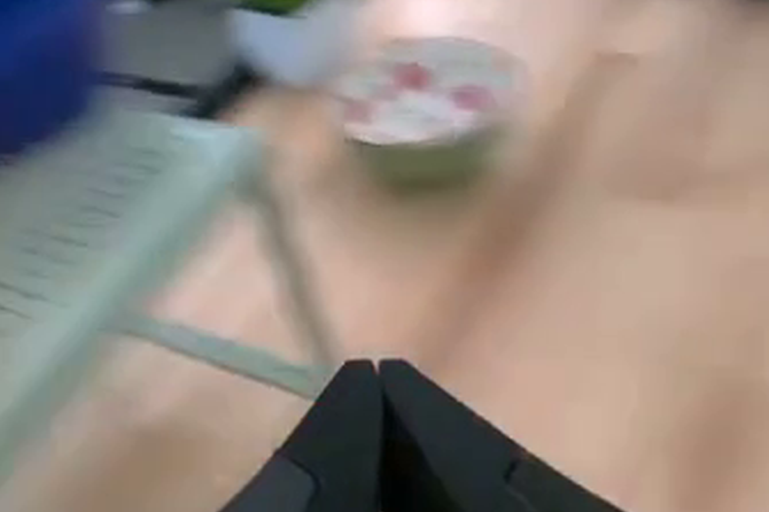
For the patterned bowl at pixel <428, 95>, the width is 4.2 inches.
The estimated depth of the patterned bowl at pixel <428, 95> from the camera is 19.8 inches.
